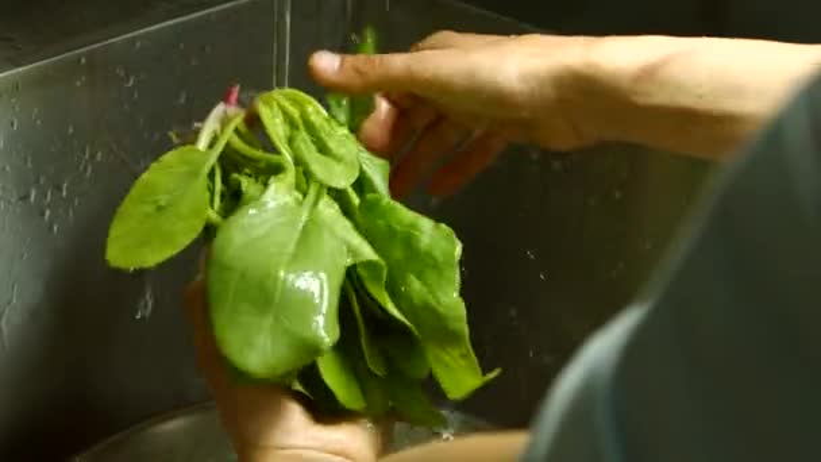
<question>Could you estimate how far the bunch of spinach is from the camera?</question>
<answer>101.0 cm</answer>
<question>How far into the scene is the green leaf at (426, 287), counting from the camera?</question>
<answer>105.6 cm</answer>
<question>In this picture, how far from the camera is the surface at (652, 54)?</question>
<answer>106.0 cm</answer>
<question>I need to know: is the surface at (192, 73) over 300 cm from the camera?</question>
<answer>no</answer>
<question>What's the depth to the surface at (290, 100)?</question>
<answer>109.4 cm</answer>
<question>How far does the camera sit from the surface at (521, 274)?</question>
<answer>136.4 cm</answer>
<question>The green leaf at (426, 287) and the surface at (652, 54): distance?</question>
<answer>17.8 cm</answer>
